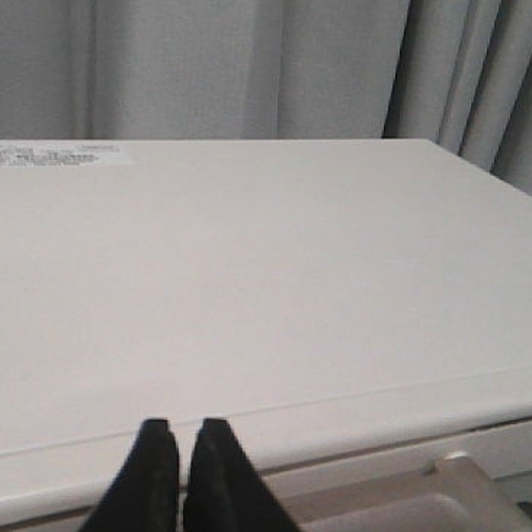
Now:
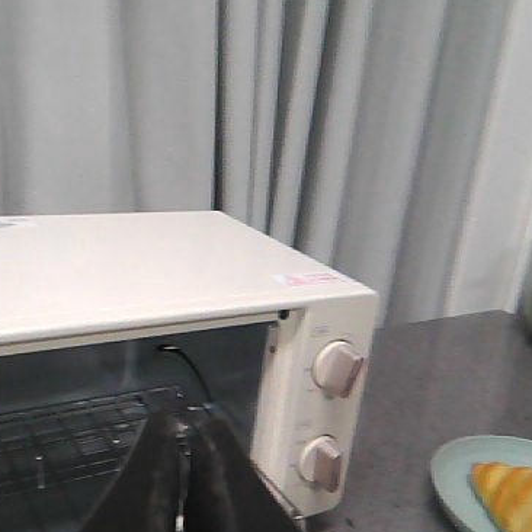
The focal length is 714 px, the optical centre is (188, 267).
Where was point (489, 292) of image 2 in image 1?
out of view
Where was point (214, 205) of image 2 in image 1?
[391, 117]
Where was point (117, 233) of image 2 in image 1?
[271, 180]
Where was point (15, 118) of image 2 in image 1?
out of view
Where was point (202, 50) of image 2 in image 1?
out of view
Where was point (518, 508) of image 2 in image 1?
out of view
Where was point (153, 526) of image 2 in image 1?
on the gripper
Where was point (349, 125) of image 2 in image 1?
out of view
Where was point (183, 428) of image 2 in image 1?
on the gripper
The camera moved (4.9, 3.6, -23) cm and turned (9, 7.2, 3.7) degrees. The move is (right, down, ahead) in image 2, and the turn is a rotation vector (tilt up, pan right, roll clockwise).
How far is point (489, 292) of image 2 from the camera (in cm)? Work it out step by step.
Match in image 1: out of view, so can't triangulate
Depth by eye ~ 105.8 cm
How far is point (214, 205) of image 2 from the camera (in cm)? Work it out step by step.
Match in image 1: (391, 117)
Lens distortion: small
Corrected for the turn = (391, 117) rotated by (-9, -7.2, -3.7) degrees = (288, 224)
Shift in x = 288 - 214 = 74 px
Pixels from centre = 288 - 188 = 100 px
Depth = (focal length * move right - pixels from centre * move ahead) / shift = (714 * 4.9 - 100 * (-23)) / 74 = (3498.6 - (-2300)) / 74 = 5798.6 / 74 = 78.4 cm
